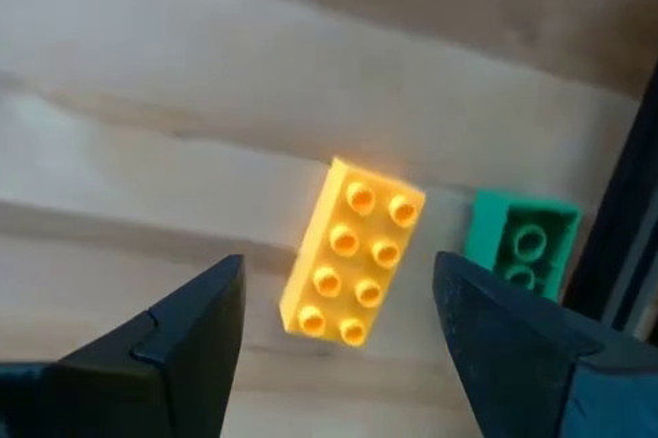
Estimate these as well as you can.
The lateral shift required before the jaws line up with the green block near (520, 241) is 7 centimeters right.
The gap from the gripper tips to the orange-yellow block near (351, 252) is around 4 centimeters.
